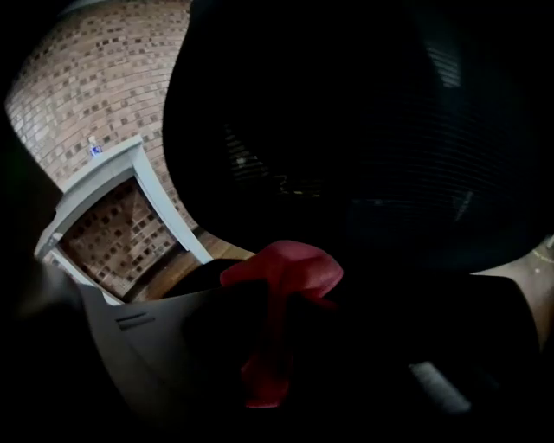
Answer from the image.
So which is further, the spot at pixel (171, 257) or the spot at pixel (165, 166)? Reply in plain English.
That's the spot at pixel (171, 257).
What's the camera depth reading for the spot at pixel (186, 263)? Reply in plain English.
Approximately 821mm.
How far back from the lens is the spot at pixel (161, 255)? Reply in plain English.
Around 779mm.
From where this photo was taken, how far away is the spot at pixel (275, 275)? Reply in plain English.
Around 103mm.
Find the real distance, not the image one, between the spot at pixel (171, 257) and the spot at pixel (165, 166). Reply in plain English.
Estimated: 689mm.
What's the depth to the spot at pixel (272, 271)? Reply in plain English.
I'd say 104mm.
